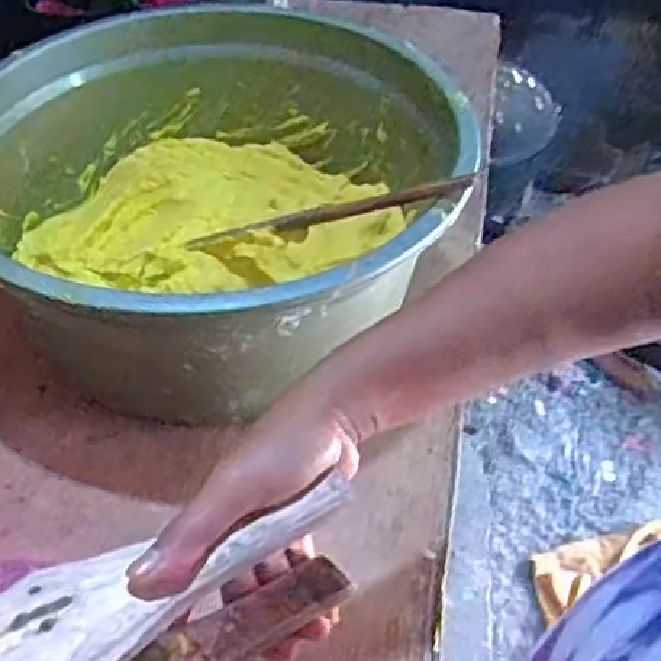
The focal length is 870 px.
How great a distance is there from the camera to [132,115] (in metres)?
0.86

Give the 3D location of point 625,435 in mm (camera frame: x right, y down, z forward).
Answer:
(620, 225, 1936)

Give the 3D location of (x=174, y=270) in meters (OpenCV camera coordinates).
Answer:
(-0.131, -0.050, 0.713)

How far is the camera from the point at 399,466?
2.176 ft

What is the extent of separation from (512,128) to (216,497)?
5.650 ft

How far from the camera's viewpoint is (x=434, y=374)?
0.44m

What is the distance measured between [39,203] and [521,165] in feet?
4.57

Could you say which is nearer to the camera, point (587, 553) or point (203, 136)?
point (203, 136)

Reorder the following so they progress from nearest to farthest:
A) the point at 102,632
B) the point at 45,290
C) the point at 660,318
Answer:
the point at 102,632 < the point at 660,318 < the point at 45,290

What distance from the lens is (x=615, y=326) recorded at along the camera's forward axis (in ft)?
1.50

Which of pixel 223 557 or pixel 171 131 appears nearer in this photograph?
pixel 223 557

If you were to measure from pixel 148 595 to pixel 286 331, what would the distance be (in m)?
0.27

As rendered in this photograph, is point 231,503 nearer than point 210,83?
Yes

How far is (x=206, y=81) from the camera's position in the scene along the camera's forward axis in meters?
0.86

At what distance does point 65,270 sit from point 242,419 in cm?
19.3

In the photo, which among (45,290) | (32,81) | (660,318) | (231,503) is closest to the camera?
(231,503)

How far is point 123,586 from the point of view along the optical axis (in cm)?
36.0

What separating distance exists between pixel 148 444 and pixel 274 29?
41.8 cm

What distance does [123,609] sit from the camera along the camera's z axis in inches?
13.94

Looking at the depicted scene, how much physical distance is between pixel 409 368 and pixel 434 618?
224mm

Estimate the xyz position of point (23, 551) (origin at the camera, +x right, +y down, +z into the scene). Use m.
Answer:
(-0.218, 0.157, 0.591)

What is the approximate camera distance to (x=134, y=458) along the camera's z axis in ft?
2.22

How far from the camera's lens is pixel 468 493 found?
1.81 m
